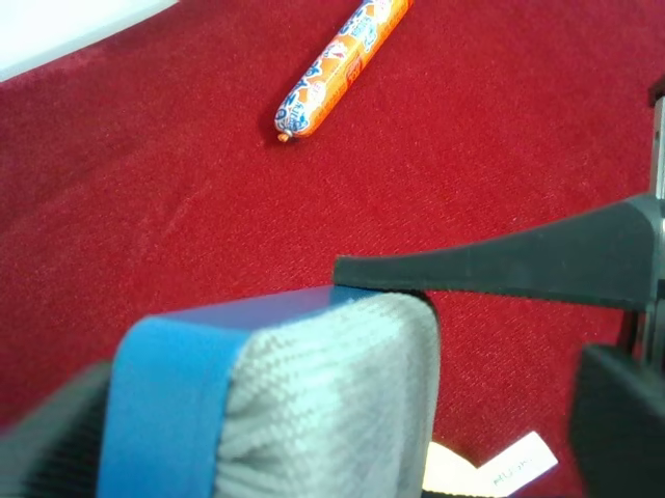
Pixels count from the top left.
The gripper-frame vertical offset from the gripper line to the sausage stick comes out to 0.8 inches up.
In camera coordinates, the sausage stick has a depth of 16.5 inches.
